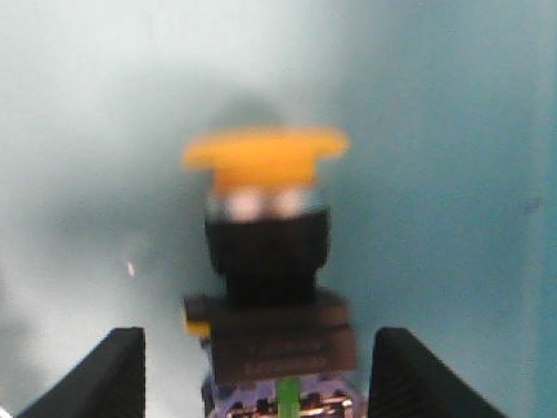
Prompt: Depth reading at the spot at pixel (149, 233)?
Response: ~7.0 in

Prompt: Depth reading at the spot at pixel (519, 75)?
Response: ~7.5 in

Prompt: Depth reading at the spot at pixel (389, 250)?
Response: ~7.4 in

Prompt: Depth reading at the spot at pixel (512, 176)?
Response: ~7.5 in

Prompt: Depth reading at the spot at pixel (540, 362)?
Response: ~6.9 in

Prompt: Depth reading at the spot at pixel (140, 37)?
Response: ~6.9 in

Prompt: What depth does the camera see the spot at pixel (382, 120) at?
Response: ~7.4 in

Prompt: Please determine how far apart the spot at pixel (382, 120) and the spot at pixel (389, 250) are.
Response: ~1.5 in

